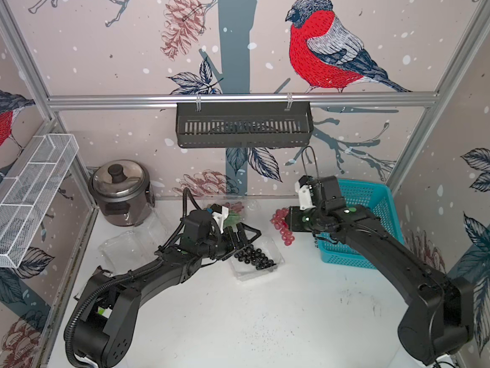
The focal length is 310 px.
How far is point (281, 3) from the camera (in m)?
0.79
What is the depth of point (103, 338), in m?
0.48
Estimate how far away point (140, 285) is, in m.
0.53
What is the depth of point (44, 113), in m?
0.96
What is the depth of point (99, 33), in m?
0.83
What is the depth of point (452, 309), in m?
0.51
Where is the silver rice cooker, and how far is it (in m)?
(122, 191), 1.015 m
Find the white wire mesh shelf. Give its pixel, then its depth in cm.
(1, 238), 72.1 cm
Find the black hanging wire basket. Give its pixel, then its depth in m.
(213, 126), 1.083 m
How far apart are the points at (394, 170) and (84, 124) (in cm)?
113.8
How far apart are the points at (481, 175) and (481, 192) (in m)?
0.04
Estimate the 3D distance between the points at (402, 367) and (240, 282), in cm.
51.2
